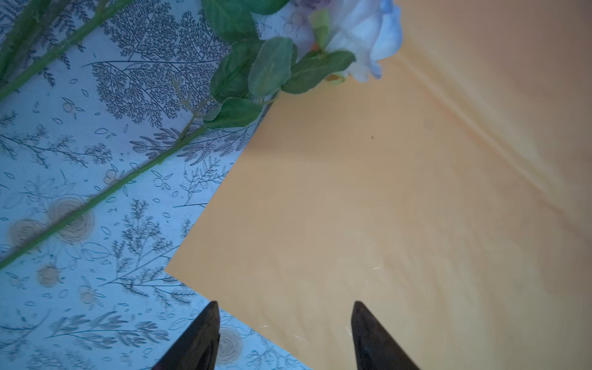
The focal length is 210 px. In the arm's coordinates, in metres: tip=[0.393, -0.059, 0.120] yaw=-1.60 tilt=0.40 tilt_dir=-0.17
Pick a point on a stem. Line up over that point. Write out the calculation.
Stem: at (101, 16)
Where the gripper would land: (278, 240)
Error right in the image ≈ -0.146 m
Error up in the image ≈ 0.185 m
Image right, in the arm's axes = (cos(yaw), sin(yaw)) = (cos(-1.60), sin(-1.60)) = (-0.029, -1.000)
Image up, in the arm's axes = (-sin(yaw), cos(yaw)) = (1.000, -0.029)
Move = error right × image right + error up × image up = -0.146 × (-0.029, -1.000) + 0.185 × (1.000, -0.029) = (0.189, 0.141) m
New position = tip + move = (0.393, -0.059) + (0.189, 0.141) = (0.582, 0.082) m
Length of the move = √(0.189² + 0.141²) = 0.236 m
Lined up before moving (within 0.02 m)? 0.236 ≥ 0.02, so no
